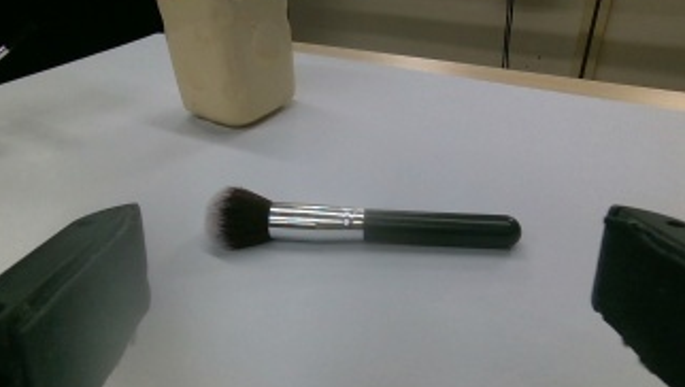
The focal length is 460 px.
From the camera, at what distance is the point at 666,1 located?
121.4 cm

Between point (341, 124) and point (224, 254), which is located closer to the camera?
point (224, 254)

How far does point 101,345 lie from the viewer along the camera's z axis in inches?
2.83

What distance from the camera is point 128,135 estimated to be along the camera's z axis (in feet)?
1.257

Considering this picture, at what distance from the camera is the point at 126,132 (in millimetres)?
386

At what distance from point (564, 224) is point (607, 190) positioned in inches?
1.87

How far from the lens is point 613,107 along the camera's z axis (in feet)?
1.223

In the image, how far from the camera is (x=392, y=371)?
185 mm

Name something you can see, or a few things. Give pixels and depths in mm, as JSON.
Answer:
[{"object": "brush", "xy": [360, 224], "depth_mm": 242}]

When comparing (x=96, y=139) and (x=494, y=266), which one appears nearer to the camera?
(x=494, y=266)

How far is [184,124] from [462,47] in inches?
51.33

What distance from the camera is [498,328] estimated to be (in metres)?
0.199

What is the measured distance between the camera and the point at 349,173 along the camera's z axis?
0.312 metres

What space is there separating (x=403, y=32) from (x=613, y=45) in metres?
0.634

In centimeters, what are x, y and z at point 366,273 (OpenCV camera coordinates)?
(1.2, 4.0, 23.2)

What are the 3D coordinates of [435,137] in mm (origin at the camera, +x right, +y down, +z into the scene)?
(69, -42, 347)

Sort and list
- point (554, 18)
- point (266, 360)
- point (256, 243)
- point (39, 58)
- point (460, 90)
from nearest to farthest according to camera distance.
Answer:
point (266, 360) < point (256, 243) < point (460, 90) < point (39, 58) < point (554, 18)

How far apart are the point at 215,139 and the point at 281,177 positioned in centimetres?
8.8
